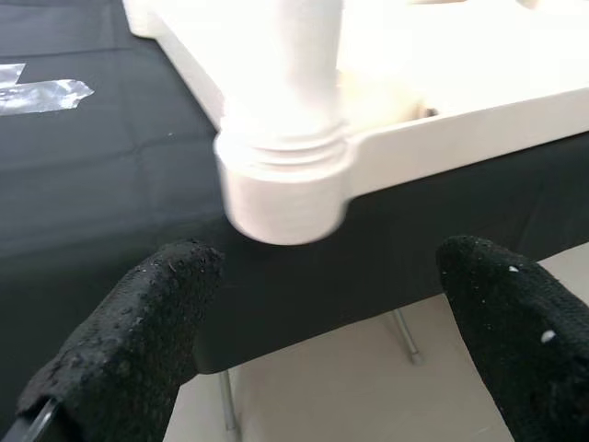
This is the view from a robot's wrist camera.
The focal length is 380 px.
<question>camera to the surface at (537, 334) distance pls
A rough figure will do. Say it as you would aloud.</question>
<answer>six centimetres</answer>
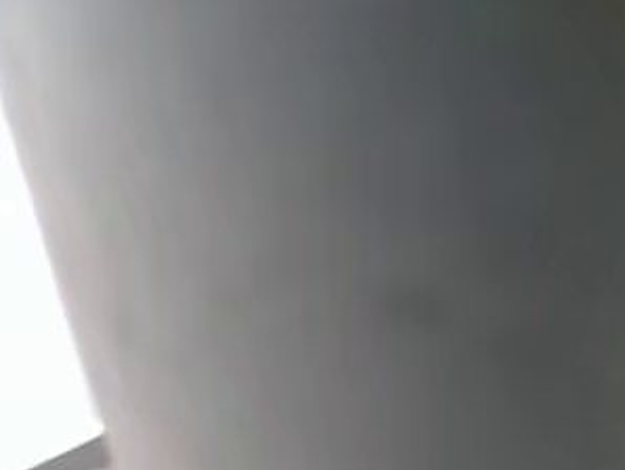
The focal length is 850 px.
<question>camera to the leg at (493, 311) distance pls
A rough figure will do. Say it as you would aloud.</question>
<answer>four centimetres</answer>
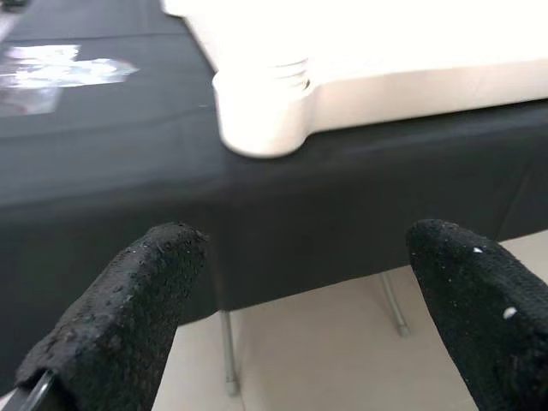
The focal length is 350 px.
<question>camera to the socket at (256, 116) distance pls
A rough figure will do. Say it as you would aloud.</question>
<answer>twenty centimetres</answer>
